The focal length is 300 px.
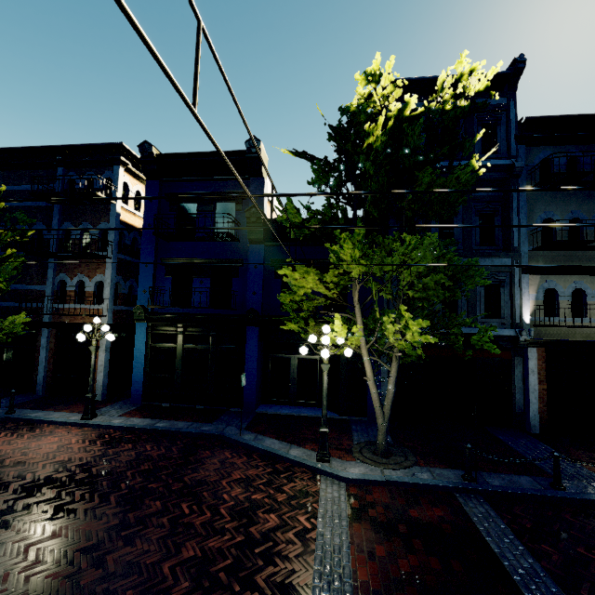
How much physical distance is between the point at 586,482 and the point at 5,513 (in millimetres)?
13096

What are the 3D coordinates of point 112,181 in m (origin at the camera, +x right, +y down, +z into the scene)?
(-8.76, -5.50, 14.12)

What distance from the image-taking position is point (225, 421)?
11016 millimetres

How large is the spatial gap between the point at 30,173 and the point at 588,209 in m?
25.2

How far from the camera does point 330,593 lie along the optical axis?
4332 millimetres

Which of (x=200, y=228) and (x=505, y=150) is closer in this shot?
(x=200, y=228)

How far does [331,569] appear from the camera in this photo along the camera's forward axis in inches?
187

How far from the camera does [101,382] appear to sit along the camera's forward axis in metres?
13.4

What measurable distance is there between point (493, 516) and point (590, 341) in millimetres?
8633

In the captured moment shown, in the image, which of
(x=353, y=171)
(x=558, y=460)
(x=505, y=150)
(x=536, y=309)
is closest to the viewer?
(x=558, y=460)

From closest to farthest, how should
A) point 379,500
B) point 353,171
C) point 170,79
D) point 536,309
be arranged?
point 170,79 < point 379,500 < point 353,171 < point 536,309

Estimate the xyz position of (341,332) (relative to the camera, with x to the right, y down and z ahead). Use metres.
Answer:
(1.23, 0.97, 8.27)

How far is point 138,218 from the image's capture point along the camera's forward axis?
51.8ft

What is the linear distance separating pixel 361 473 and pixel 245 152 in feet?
41.0

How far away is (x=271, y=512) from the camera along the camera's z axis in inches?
241

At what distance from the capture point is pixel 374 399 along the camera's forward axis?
8734 millimetres

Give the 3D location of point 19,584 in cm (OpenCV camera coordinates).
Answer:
(-406, 418, 434)

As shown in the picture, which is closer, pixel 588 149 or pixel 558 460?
pixel 558 460

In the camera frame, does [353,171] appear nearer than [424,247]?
No

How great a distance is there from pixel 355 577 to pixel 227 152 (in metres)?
14.0

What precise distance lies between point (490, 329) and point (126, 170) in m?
16.8

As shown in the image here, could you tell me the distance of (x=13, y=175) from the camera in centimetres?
1502

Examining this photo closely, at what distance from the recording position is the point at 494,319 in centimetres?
1173
